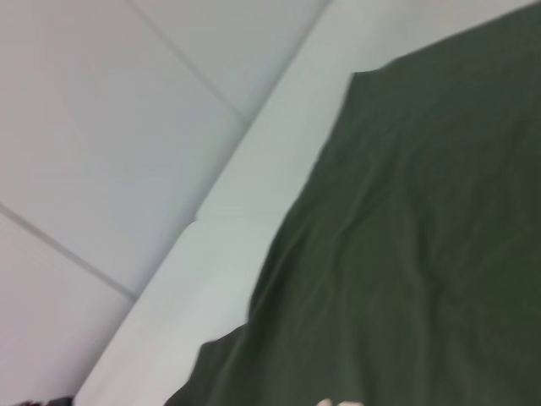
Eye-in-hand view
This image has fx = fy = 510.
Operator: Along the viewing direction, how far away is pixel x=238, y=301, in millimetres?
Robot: Approx. 608 millimetres.
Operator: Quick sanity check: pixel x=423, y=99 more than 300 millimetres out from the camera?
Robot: Yes.
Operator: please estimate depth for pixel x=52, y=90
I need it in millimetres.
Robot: Approx. 783 millimetres.
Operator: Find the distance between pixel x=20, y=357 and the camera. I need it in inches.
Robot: Approx. 29.3 inches.
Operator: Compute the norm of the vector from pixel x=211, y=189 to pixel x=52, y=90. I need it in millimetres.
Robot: Approx. 292 millimetres.
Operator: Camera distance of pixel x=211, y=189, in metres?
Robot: Approx. 0.900 metres.
